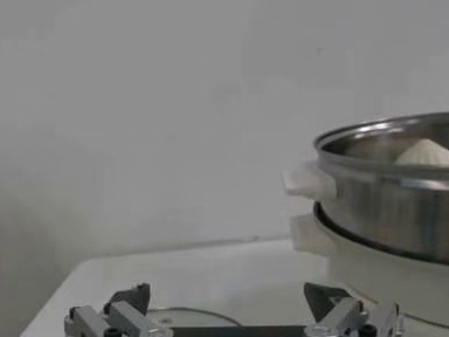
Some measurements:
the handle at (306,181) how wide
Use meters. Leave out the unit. 0.048
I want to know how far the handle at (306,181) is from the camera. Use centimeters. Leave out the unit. 35.0
